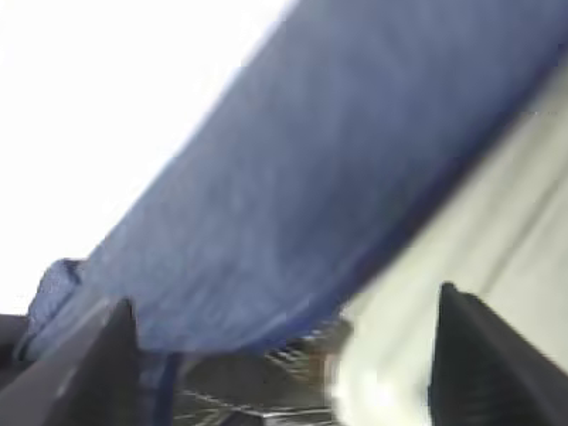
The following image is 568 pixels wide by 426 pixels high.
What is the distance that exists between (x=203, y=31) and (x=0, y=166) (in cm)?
23.0

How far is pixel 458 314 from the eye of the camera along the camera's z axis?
10.8cm

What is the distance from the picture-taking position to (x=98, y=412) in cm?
9.9

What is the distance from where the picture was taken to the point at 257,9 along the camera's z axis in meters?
0.42

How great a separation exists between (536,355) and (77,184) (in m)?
0.46

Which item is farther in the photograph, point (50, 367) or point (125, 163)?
point (125, 163)

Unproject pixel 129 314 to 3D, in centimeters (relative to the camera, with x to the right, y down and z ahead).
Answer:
(-2.5, 1.7, 11.5)

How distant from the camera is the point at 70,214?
51.6 centimetres

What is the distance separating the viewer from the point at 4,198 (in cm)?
56.5

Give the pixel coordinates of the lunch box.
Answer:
(541,254)

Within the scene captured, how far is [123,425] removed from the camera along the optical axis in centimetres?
11.1

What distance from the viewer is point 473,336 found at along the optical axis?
0.10 m

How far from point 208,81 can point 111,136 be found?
0.318ft

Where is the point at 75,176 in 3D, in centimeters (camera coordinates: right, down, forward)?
(-15.4, -2.7, 51.6)

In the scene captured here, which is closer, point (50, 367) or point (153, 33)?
point (50, 367)

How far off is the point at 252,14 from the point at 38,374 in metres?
0.36

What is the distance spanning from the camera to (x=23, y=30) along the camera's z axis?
569mm
